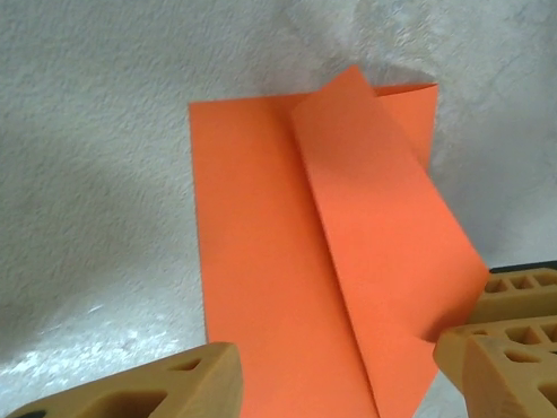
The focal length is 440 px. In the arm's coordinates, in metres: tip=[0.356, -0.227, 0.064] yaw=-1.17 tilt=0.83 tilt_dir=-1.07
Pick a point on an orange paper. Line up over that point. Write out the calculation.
Orange paper: pixel (340, 262)
Spot straight below the gripper: (226, 277)
Gap right in the image ≈ 0.037 m
Gap up in the image ≈ -0.007 m (measured in the arm's xy plane; from this camera angle, the point appears above the landing spot)
Image right, in the arm's axes = (cos(yaw), sin(yaw)) = (cos(-1.17), sin(-1.17)) = (0.390, -0.921)
Image up, in the arm's axes = (-sin(yaw), cos(yaw)) = (0.921, 0.390)
Move = gap right · image right + gap up · image up = 0.037 · (0.390, -0.921) + (-0.007) · (0.921, 0.390) = (0.008, -0.037) m
New position = tip + move = (0.356, -0.227) + (0.008, -0.037) = (0.364, -0.264) m
Length of the move = √(0.008² + (-0.037)²) = 0.038 m
Lined up before the move (within 0.02 m)? 0.038 ≥ 0.02, so no
